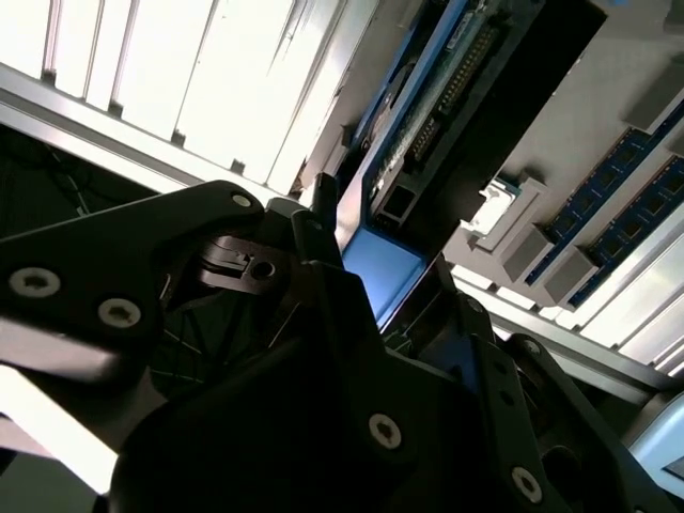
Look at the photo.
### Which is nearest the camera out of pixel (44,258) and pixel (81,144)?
pixel (44,258)

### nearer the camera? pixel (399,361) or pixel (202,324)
pixel (399,361)

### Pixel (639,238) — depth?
roughly 24.8 cm

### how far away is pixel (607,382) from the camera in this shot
roughly 35.1 cm

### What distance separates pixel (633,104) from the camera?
roughly 23.5 cm

